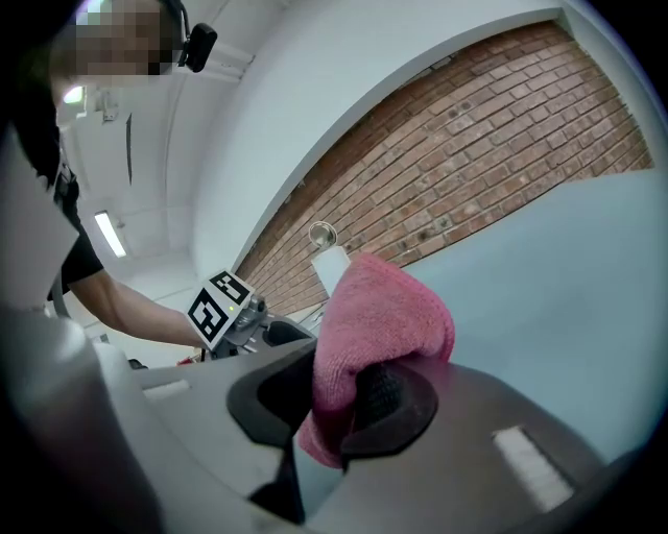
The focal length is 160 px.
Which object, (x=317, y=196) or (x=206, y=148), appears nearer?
(x=317, y=196)

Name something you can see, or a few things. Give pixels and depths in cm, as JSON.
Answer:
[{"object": "bunched cloth", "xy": [378, 318], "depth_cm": 7.9}]

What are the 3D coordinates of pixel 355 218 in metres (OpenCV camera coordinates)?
(0.090, -0.214, 0.738)

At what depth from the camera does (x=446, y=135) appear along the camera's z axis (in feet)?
1.401

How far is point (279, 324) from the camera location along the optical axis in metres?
0.243

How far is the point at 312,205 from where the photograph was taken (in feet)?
2.840

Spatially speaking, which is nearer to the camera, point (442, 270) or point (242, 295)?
point (242, 295)

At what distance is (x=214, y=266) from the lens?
6.114 feet

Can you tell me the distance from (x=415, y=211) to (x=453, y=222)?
0.152 meters

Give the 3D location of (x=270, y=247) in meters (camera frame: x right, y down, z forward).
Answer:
(-0.523, -0.122, 1.198)

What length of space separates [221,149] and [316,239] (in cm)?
147.1

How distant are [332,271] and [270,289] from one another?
100.1 cm

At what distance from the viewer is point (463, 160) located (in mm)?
422

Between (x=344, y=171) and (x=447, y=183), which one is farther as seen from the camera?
(x=344, y=171)

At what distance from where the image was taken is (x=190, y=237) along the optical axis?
2.699 metres

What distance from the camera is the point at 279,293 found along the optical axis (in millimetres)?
1294

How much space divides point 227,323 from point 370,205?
0.679m

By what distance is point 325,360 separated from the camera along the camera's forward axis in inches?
2.82
